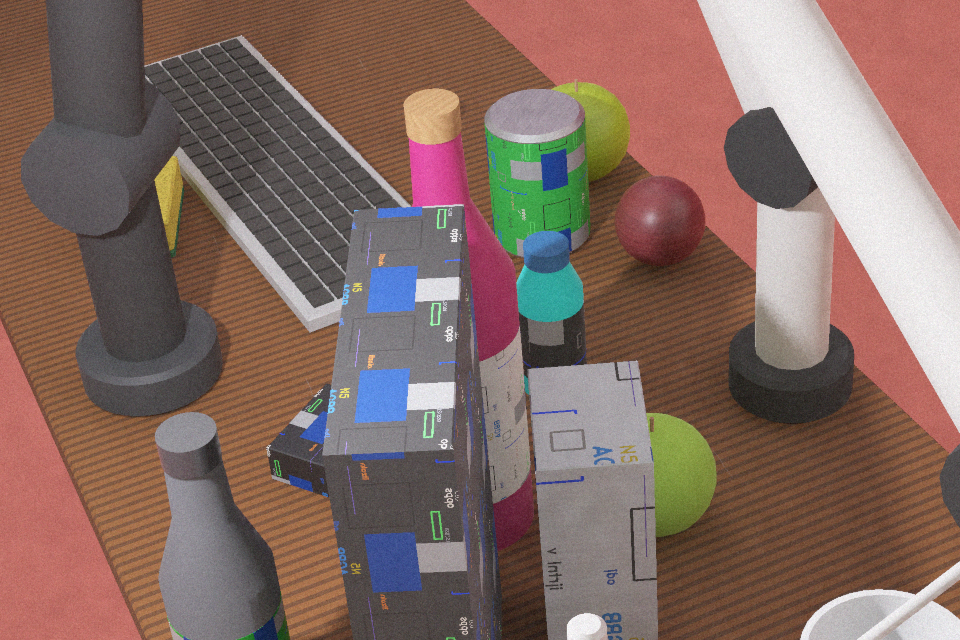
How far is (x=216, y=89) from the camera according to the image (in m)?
1.596

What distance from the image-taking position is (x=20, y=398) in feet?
7.621

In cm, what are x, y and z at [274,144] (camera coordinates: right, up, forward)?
(-16.9, 14.5, 151.5)

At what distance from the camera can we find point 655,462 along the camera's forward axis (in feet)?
3.591

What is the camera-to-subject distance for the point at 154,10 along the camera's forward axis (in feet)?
5.784

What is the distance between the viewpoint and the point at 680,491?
1095 mm

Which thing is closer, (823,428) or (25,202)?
(823,428)

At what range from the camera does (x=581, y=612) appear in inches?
39.51

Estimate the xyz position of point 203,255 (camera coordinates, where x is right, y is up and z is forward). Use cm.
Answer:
(-21.4, 5.0, 142.3)

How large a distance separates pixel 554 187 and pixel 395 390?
0.545 metres

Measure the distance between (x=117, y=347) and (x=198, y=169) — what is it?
0.279 metres

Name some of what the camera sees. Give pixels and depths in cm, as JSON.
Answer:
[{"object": "can", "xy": [537, 167], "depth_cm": 132.9}, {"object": "ball", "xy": [660, 220], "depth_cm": 132.1}]

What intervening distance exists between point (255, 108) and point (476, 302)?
59.6 centimetres

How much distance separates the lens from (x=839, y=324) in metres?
2.317

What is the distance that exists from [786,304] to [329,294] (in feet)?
1.144

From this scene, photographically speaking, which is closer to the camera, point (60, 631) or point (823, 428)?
point (823, 428)

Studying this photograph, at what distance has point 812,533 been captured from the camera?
1.130 m

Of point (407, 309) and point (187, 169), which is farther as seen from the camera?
point (187, 169)
